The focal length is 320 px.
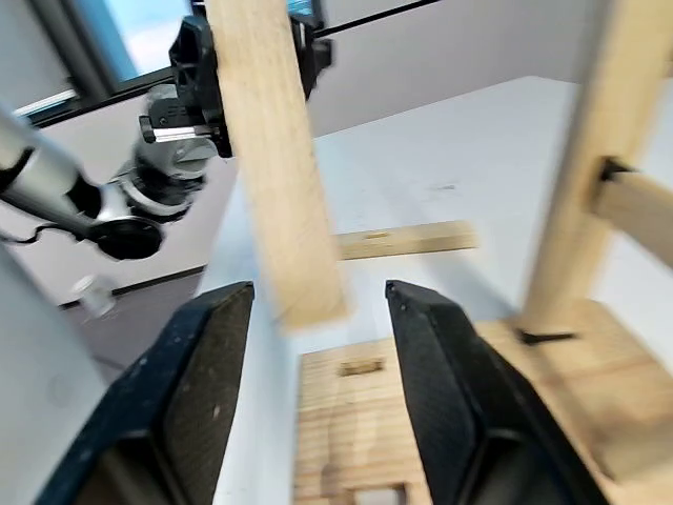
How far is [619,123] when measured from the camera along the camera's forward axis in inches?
5.69

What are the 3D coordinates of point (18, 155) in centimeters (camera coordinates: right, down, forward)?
(-27.6, -10.3, 27.8)

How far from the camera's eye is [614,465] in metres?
0.16

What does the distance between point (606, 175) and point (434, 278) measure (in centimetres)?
19.0

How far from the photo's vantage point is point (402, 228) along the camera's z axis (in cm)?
41.9

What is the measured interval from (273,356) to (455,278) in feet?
0.65

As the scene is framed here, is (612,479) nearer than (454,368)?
No

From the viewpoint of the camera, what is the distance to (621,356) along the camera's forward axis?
0.658ft

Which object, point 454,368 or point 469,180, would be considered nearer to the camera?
point 454,368

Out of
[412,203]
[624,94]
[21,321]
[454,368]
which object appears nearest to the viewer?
[454,368]

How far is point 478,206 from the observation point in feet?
1.37

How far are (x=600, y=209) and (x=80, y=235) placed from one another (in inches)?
17.71

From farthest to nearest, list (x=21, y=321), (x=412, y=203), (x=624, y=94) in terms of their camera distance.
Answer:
(x=412, y=203), (x=21, y=321), (x=624, y=94)

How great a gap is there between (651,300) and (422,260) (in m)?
0.19

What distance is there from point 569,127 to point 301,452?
0.23m

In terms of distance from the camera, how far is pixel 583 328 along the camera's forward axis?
0.727 ft

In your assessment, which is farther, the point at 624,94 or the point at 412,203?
the point at 412,203

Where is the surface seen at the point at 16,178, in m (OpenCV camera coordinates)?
(-0.280, -0.083, 0.281)

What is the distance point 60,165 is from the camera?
0.31 meters

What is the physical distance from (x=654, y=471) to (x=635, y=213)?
0.13 meters

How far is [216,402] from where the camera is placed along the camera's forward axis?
0.233ft

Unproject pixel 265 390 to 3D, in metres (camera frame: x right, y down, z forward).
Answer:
(-0.056, 0.105, 0.279)

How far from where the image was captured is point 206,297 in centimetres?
8.3
